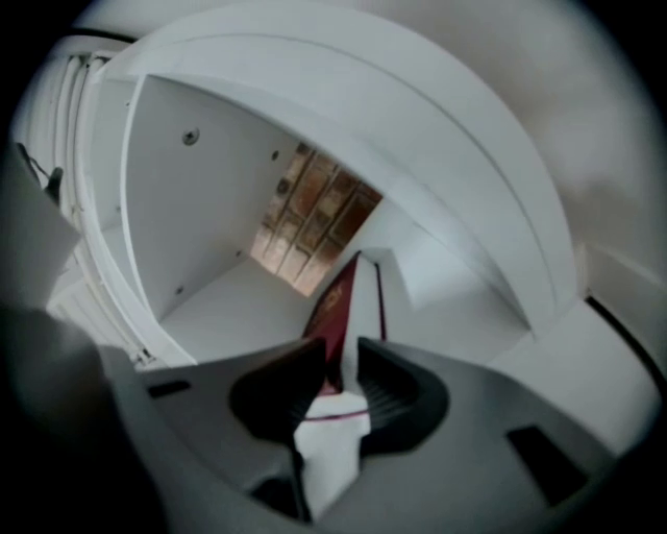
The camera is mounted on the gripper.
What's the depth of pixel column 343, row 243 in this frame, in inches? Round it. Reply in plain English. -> Seen from the camera, pixel column 343, row 243 lies at a depth of 15 inches.
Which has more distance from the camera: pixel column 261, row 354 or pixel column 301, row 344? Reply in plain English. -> Of pixel column 301, row 344 and pixel column 261, row 354, the camera is farther from pixel column 301, row 344.
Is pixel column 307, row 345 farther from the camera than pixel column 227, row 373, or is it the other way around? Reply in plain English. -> Between pixel column 307, row 345 and pixel column 227, row 373, the object deeper in the scene is pixel column 307, row 345.
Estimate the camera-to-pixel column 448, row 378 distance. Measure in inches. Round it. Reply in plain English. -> The camera sees pixel column 448, row 378 at a depth of 2 inches.
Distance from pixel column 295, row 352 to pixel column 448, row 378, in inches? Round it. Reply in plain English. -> The segment joining pixel column 448, row 378 and pixel column 295, row 352 has a length of 3 inches.
